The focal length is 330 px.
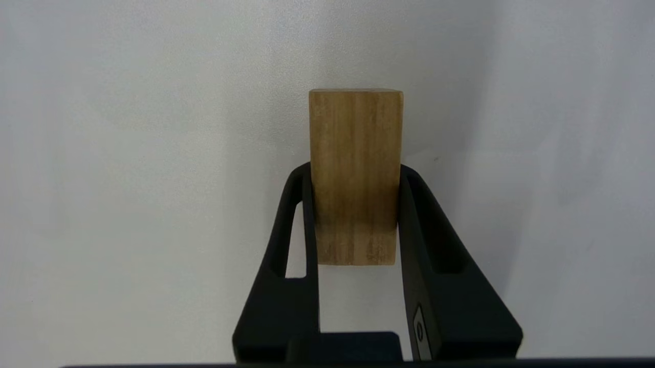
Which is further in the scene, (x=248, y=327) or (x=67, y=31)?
(x=67, y=31)

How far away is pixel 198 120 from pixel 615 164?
0.537ft

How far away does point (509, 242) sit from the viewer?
14.0cm

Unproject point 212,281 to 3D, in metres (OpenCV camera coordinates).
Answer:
(-0.055, 0.043, 0.150)

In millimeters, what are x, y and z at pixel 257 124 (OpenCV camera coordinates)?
(-29, -25, 127)

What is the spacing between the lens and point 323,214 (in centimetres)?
10.7

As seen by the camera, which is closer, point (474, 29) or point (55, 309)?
point (474, 29)

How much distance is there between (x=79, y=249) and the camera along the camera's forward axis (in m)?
0.15

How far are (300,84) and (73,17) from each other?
0.08 meters

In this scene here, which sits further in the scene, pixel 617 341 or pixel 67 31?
pixel 617 341

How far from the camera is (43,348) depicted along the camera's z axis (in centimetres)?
16.6

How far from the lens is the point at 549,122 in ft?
0.41

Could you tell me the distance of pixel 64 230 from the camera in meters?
0.14

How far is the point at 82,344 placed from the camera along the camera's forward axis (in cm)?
16.4

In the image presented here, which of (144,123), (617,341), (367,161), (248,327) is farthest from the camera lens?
(617,341)

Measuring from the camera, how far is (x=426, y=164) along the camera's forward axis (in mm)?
130

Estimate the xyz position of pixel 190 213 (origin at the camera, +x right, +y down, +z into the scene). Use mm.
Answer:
(-61, 11, 140)

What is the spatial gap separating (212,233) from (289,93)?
69mm

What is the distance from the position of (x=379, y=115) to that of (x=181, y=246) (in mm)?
105

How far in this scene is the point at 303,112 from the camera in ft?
0.41

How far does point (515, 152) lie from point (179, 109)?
131 mm

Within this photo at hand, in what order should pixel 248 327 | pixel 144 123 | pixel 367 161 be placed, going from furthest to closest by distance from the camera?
pixel 144 123, pixel 367 161, pixel 248 327
